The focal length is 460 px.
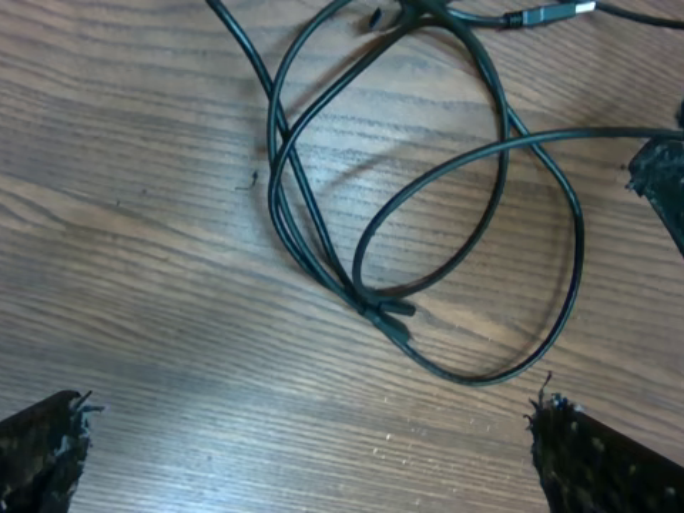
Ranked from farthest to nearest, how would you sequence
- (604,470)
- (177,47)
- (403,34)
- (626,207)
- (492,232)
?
1. (626,207)
2. (492,232)
3. (403,34)
4. (177,47)
5. (604,470)

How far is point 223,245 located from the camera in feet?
0.750

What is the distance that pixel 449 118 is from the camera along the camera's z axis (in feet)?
0.833

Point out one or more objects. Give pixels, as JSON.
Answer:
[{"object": "silver-tipped plug", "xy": [559, 16]}]

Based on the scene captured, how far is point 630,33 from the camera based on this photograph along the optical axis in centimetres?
27.9

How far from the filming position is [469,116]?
10.11 inches

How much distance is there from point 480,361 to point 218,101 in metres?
0.205

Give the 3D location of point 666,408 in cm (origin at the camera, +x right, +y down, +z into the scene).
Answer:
(22.0, 10.3, 32.3)

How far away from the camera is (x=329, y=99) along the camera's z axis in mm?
234

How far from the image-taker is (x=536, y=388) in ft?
0.955

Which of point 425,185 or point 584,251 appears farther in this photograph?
point 584,251

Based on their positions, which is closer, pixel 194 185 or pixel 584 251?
pixel 194 185

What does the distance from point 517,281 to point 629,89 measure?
13.3 cm

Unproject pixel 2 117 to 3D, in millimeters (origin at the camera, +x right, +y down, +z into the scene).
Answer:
(-150, -62, 195)

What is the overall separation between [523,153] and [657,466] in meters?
0.228

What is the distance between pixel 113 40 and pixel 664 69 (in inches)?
12.26

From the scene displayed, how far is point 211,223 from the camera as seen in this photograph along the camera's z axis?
0.741ft

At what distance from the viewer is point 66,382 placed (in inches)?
8.48
